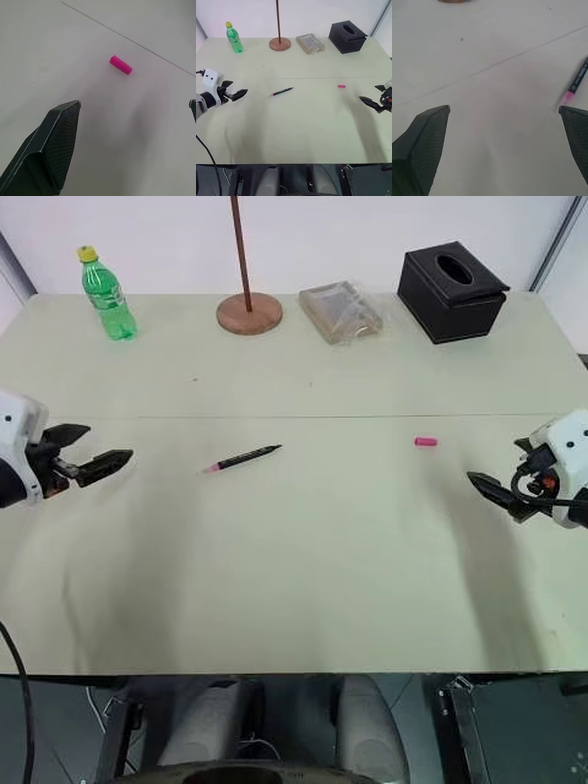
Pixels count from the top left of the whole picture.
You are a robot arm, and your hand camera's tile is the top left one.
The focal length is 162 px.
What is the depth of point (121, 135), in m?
0.175
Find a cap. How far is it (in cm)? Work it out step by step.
Position in the image: (120, 65)
Endpoints: (110, 58), (131, 72)
Size in the image = √((131 − 110)² + (72 − 58)²) = 25 px
Real size ≈ 3.2 cm
Depth = focal length × real size / size in the image = 162 × 3.2 / 25 = 20.7 cm
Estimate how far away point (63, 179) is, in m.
0.071
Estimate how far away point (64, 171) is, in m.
0.072
